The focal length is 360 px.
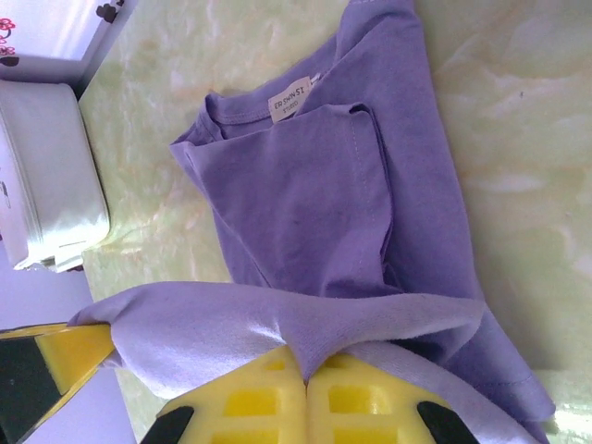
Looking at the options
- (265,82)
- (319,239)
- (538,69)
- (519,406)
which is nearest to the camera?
(538,69)

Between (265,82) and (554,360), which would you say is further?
(265,82)

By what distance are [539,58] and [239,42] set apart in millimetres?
183

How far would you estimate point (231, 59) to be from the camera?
25.6 cm

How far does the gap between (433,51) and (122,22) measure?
35.4cm

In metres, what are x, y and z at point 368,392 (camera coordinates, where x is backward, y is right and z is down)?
(-0.071, 0.014, 0.034)

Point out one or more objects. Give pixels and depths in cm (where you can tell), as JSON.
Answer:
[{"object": "raised band", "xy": [231, 328]}, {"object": "shirt", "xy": [305, 203], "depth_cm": 21.7}]

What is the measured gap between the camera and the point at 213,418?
0.06 m

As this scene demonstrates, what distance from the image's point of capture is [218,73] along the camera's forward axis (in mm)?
269

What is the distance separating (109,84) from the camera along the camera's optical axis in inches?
15.85

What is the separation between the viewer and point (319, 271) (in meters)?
0.22

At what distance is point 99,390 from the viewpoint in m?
0.69

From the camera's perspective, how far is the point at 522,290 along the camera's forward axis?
0.16 m

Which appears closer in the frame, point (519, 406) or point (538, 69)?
point (538, 69)

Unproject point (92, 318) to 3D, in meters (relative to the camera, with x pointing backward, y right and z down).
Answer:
(-0.223, -0.129, 0.060)

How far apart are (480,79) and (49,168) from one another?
483mm

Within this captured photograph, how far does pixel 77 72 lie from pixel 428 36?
19.06 inches

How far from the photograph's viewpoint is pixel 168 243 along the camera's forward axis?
384 mm
